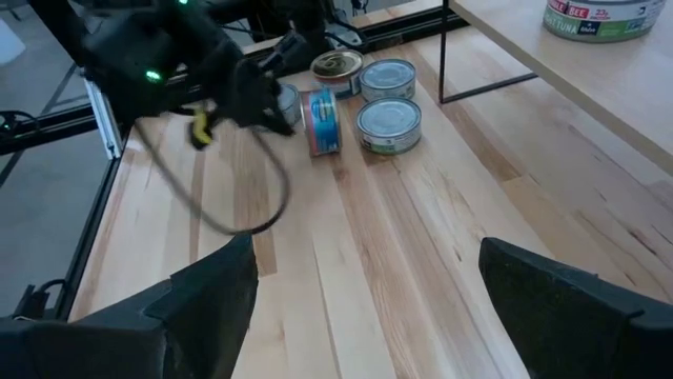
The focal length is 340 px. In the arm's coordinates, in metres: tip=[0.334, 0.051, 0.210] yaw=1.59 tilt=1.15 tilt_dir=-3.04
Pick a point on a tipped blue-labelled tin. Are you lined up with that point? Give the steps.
Tipped blue-labelled tin: at (322, 120)
Going straight down, the gripper lands: below the picture
Gap right in the picture ≈ -0.065 m
Gap up in the picture ≈ 0.312 m
Picture right, in the arm's axes = (cos(yaw), sin(yaw)) = (cos(1.59), sin(1.59)) = (-0.019, 1.000)
Picture up, in the arm's axes = (-sin(yaw), cos(yaw)) = (-1.000, -0.019)
Move = gap right * picture right + gap up * picture up = -0.065 * (-0.019, 1.000) + 0.312 * (-1.000, -0.019) = (-0.311, -0.071) m
Target = tip + move = (0.334, 0.051) + (-0.311, -0.071) = (0.023, -0.020) m
Length of the move = sqrt((-0.311)^2 + (-0.071)^2) = 0.319 m
Lined up (within 0.02 m)? 0.319 >= 0.02, so no
